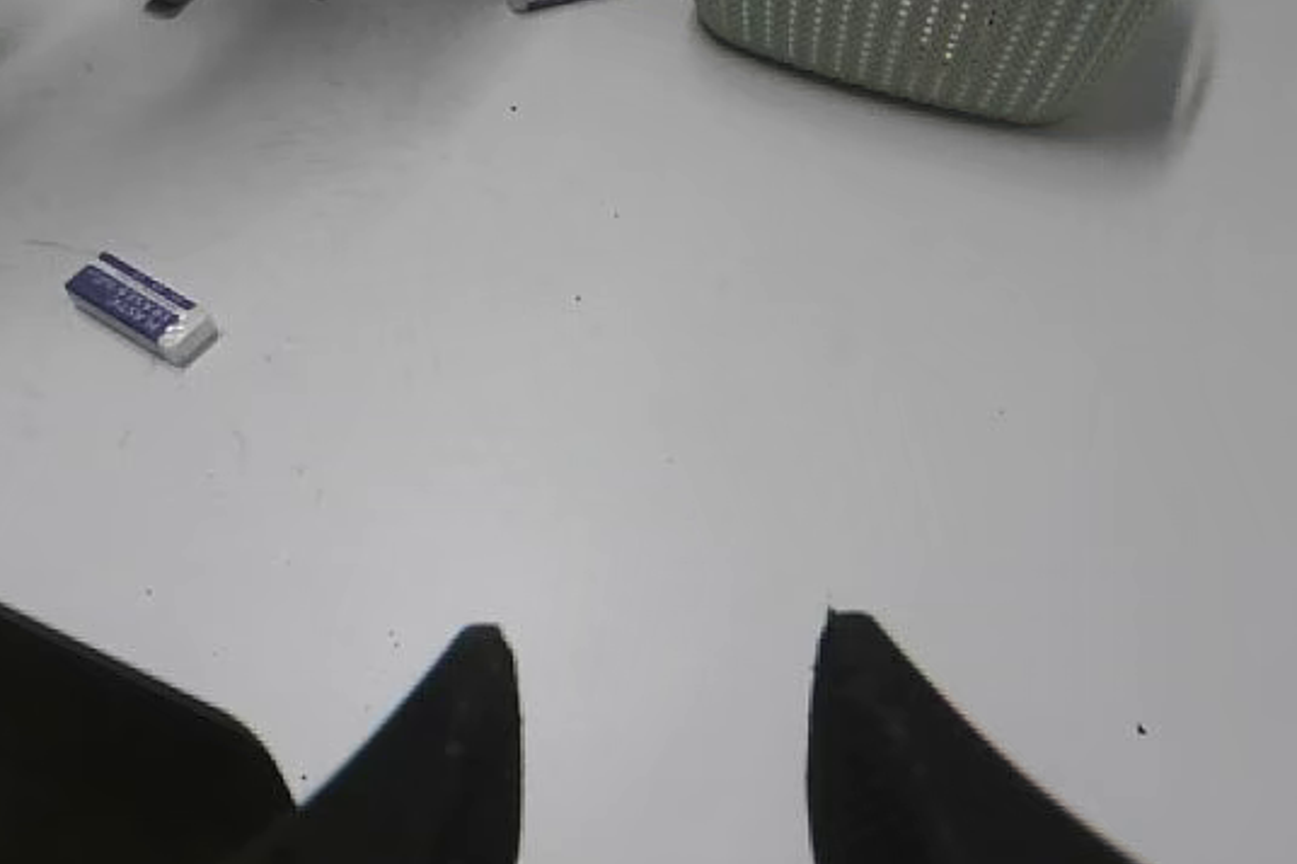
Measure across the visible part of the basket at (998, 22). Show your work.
Actual span ≈ 17.5 cm
Opposite edges: (705, 25), (1140, 25)
Span in the image = 1140 - 705 = 435 px
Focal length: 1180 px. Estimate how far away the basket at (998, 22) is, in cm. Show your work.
Distance = focal length * actual span / span in the image = 1180 * 17.5 / 435 = 47.5 cm
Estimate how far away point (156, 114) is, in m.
0.47
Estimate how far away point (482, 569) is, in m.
0.37
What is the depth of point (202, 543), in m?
0.37
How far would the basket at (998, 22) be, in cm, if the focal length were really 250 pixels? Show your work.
Distance = focal length * actual span / span in the image = 250 * 17.5 / 435 = 10.1 cm
